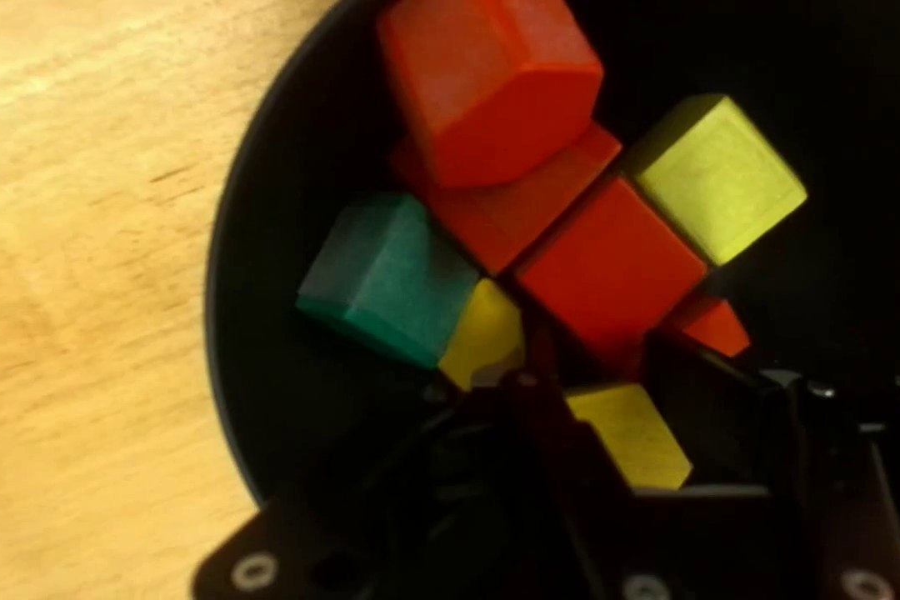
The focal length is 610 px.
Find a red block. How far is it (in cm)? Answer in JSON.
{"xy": [492, 63], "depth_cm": 11.9}
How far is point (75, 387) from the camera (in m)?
0.183
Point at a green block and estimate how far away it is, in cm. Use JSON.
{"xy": [389, 282], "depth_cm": 14.4}
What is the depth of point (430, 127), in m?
0.123
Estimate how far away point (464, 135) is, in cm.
12.7
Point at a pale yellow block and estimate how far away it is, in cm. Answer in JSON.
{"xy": [485, 347], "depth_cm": 16.3}
